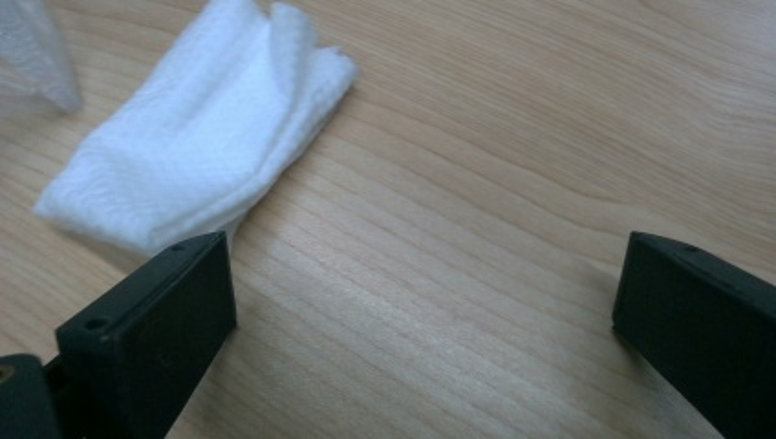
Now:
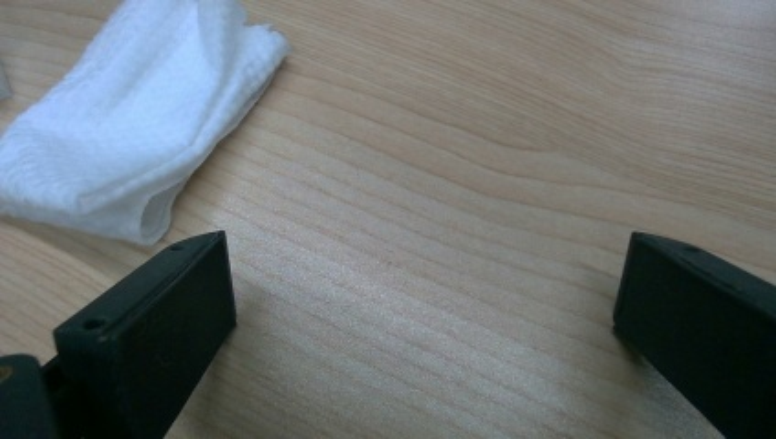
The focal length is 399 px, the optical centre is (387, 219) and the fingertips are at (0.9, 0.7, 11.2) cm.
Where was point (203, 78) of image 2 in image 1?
[271, 103]
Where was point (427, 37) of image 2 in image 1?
[499, 69]
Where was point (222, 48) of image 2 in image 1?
[293, 73]
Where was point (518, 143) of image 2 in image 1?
[596, 193]
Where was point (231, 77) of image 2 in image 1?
[300, 103]
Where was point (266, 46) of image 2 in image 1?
[335, 71]
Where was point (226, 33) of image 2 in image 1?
[297, 58]
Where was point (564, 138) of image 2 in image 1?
[644, 189]
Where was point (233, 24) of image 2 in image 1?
[304, 48]
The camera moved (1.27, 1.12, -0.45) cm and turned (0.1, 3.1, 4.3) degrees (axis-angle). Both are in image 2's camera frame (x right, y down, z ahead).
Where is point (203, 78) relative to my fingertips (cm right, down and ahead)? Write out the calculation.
Same point in image 1: (271, 103)
Lens distortion: small
Corrected for the turn = (271, 103) rotated by (-0.1, -3.1, -4.3) degrees = (239, 112)
Parallax in x = 239 - 203 = 36 px
Pixels from centre = 239 - 387 = -148 px
Depth = (focal length * move right - pixels from centre * move ahead) / parallax = (399 * 1.27 - (-148) * (-0.45)) / 36 = (506.73 - 66.6) / 36 = 440.13 / 36 = 12.2 cm
Right of the camera = (x - centre x) * depth / focal length = (203 - 387) * 12.2 / 399 = -5.6 cm
Down from the camera = (y - centre y) * depth / focal length = (78 - 219) * 12.2 / 399 = -4.3 cm
Offset = (right, down, depth) - fingertips = (-5.6, -4.3, 12.2) - (0.9, 0.7, 11.2) = (-6.5, -5.0, 1.0) cm
Would the fingertips close on that exact spot? no
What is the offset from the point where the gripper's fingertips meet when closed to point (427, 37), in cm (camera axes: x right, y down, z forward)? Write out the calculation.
Same point in image 1: (499, 69)
Lens distortion: small
Corrected for the turn = (499, 69) rotated by (-0.1, -3.1, -4.3) degrees = (465, 65)
Parallax in x = 465 - 427 = 38 px
Pixels from centre = 465 - 387 = 78 px
Depth = (focal length * move right - pixels from centre * move ahead) / parallax = (399 * 1.27 - 78 * (-0.45)) / 38 = (506.73 - (-35.1)) / 38 = 541.83 / 38 = 14.3 cm
Right of the camera = (x - centre x) * depth / focal length = (427 - 387) * 14.3 / 399 = 1.4 cm
Down from the camera = (y - centre y) * depth / focal length = (37 - 219) * 14.3 / 399 = -6.5 cm
Offset = (right, down, depth) - fingertips = (1.4, -6.5, 14.3) - (0.9, 0.7, 11.2) = (0.5, -7.2, 3.1) cm
Would the fingertips close on that exact spot? no
